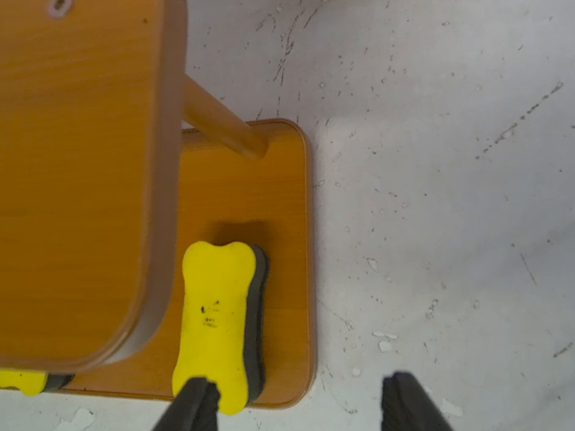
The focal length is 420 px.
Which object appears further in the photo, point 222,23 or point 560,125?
point 222,23

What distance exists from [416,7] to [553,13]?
0.228 feet

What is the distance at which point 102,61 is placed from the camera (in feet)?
0.32

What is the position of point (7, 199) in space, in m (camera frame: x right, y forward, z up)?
(-0.065, 0.100, 0.004)

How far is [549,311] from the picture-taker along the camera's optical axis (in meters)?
0.19

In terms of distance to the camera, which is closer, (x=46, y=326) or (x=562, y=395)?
(x=46, y=326)

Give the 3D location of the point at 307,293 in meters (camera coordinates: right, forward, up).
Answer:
(0.010, 0.215, -0.035)

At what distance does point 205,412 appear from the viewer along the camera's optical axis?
0.09 m

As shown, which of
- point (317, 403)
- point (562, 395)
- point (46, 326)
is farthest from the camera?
point (317, 403)

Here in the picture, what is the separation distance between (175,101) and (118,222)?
0.094 ft

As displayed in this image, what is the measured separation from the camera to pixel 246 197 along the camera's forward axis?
231mm

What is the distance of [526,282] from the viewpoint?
0.644ft

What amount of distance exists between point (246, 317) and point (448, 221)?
0.352 ft

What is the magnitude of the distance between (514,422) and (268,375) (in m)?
0.11

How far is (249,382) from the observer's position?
0.656ft

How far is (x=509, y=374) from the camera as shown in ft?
0.64

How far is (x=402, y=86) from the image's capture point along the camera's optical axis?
22.2 centimetres

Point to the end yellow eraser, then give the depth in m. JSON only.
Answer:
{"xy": [219, 318], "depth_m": 0.204}
